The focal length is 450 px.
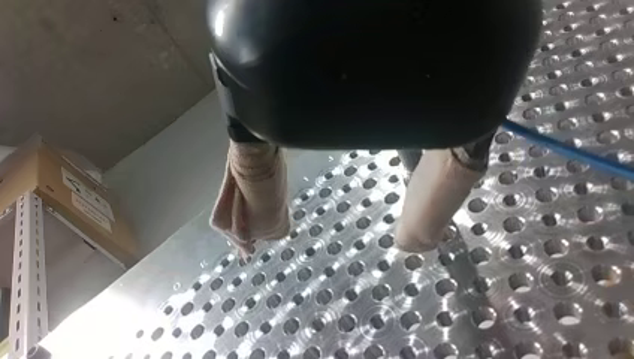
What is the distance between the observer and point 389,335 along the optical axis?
18.5 centimetres

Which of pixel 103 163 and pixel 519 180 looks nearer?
pixel 519 180

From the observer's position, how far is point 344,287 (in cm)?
21.1

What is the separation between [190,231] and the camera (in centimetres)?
30.3

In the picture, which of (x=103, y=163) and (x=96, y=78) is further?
(x=103, y=163)

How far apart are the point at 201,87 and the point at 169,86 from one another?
0.157 meters

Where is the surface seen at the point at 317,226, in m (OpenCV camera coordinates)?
(-0.002, 0.018, 0.249)

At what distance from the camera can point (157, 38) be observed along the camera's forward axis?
7.049 feet

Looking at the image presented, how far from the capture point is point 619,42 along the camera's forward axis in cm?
23.9

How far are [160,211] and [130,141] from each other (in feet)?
2.289

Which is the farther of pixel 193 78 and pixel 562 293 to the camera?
pixel 193 78

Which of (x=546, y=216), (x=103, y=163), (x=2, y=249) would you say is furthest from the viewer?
(x=103, y=163)

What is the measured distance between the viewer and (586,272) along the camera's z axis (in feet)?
0.543

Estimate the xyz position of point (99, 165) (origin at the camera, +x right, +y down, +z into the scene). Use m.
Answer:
(-1.080, -0.137, 2.211)

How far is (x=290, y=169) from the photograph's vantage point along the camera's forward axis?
0.299 meters

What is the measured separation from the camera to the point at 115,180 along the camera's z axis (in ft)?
6.960

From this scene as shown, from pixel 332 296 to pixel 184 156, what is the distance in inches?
73.57

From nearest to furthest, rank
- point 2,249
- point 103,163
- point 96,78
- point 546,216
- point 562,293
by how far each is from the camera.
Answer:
point 562,293, point 546,216, point 2,249, point 96,78, point 103,163

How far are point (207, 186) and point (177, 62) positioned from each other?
85.1cm

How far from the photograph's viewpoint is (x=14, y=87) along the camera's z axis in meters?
1.915

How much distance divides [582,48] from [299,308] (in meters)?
0.207

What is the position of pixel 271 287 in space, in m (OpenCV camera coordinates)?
(-0.026, 0.048, 0.233)

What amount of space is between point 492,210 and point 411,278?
0.157ft
